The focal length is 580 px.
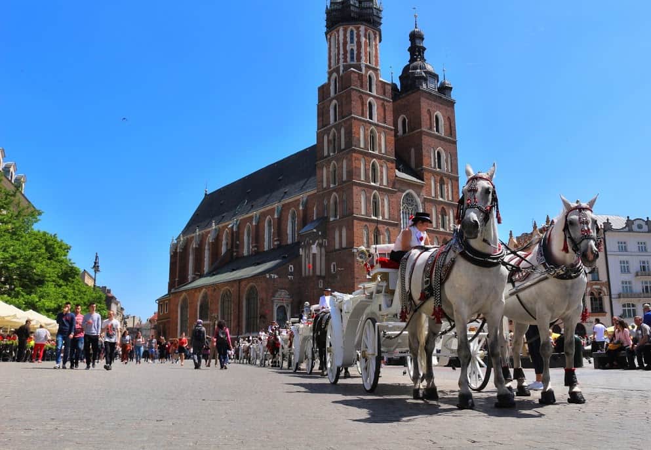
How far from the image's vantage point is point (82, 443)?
380cm

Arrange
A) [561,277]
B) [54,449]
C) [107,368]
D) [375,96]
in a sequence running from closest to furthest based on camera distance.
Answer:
1. [54,449]
2. [561,277]
3. [107,368]
4. [375,96]

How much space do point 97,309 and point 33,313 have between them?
23.1 m

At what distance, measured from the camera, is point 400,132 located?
4875 centimetres

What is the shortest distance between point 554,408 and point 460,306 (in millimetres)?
1359

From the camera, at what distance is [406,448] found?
149 inches

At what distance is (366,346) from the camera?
830cm

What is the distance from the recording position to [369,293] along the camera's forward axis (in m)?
8.82

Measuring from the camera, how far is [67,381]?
31.9 ft

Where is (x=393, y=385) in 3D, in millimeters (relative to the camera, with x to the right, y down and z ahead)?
(1148, 2699, 9734)

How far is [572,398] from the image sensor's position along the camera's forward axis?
6191 mm

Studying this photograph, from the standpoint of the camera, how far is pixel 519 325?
25.6ft

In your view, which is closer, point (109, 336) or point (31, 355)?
point (109, 336)

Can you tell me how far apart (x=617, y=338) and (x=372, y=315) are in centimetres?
892

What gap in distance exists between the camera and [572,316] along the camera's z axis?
6.58m

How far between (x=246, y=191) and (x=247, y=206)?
3.55 meters

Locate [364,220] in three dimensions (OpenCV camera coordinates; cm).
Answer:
(281, -30, 4131)

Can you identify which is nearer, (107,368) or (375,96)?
(107,368)

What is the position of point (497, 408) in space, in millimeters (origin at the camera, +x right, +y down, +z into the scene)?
(1759, 1877, 5922)

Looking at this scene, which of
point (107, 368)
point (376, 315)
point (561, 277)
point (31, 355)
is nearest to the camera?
point (561, 277)

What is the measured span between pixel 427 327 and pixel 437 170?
40.4 metres

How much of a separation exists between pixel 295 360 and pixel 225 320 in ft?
111

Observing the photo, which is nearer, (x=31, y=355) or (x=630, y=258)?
(x=31, y=355)
